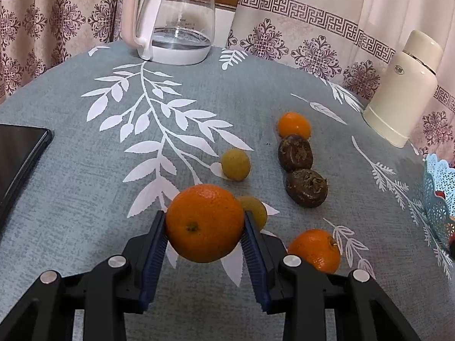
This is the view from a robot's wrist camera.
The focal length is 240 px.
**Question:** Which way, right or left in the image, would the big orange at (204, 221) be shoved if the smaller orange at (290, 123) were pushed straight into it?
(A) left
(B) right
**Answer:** A

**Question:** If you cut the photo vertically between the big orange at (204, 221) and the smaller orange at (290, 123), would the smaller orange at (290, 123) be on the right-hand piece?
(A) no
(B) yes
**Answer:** B

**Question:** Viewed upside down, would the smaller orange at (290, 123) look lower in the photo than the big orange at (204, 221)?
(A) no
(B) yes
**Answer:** B

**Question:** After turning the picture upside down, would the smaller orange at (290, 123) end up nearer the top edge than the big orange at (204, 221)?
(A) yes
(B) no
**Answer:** B

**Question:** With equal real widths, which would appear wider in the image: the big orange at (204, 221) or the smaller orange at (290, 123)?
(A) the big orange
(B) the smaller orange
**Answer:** A

